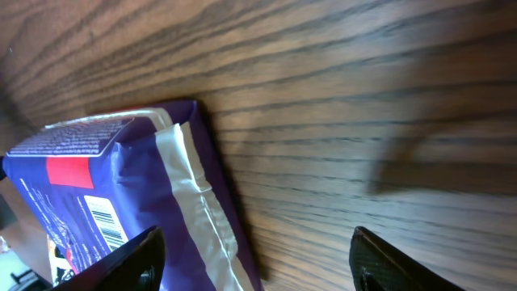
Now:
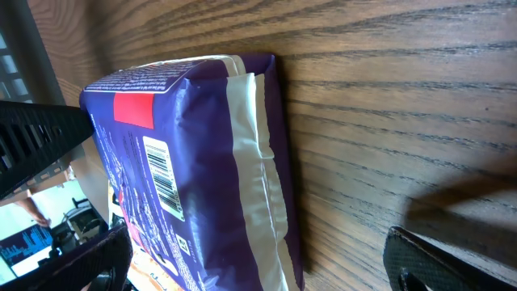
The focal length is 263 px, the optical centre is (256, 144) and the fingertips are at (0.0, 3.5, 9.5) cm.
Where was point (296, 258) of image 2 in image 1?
[251, 269]
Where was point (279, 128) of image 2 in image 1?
[211, 160]
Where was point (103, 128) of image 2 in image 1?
[38, 191]
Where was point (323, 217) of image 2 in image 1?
[271, 227]
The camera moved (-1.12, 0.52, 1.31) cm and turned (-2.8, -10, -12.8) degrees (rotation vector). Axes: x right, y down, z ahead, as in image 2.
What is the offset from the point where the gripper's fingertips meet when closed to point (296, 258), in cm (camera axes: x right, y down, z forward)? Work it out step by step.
In image 1: (251, 269)
Lens distortion: small
Corrected for the turn = (251, 269) rotated by (2.8, 10, 12.8) degrees = (271, 255)
Shift in x = 271 − 296 = -25 px
Pixels from centre = 271 − 256 = 15 px
Depth = (focal length × move right − pixels from centre × move ahead) ÷ shift = (263 × (-1.12) − 15 × 1.31) ÷ (-25) = (-294.56 − 19.65) ÷ (-25) = -314.21 ÷ (-25) = 12.6 cm
Right of the camera = (x − centre x) × depth ÷ focal length = (296 − 256) × 12.6 ÷ 263 = 1.9 cm
Down from the camera = (y − centre y) × depth ÷ focal length = (258 − 144) × 12.6 ÷ 263 = 5.5 cm
From the fingertips = (right, down, depth) − fingertips = (1.9, 5.5, 12.6) − (0.0, 3.5, 9.5) = (1.9, 2.0, 3.1) cm
Between the fingers? no
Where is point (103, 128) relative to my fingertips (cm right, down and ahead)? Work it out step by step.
In image 1: (38, 191)
Lens distortion: small
Corrected for the turn = (38, 191) rotated by (2.8, 10, 12.8) degrees = (104, 135)
Shift in y = 135 − 128 = 7 px, too small to triangulate
Depth ≈ 13.6 cm
Right of the camera = (x − centre x) × depth ÷ focal length = (103 − 256) × 13.6 ÷ 263 = -7.9 cm
Down from the camera = (y − centre y) × depth ÷ focal length = (128 − 144) × 13.6 ÷ 263 = -0.8 cm
From the fingertips = (right, down, depth) − fingertips = (-7.9, -0.8, 13.6) − (0.0, 3.5, 9.5) = (-7.9, -4.3, 4.1) cm
Between the fingers? no
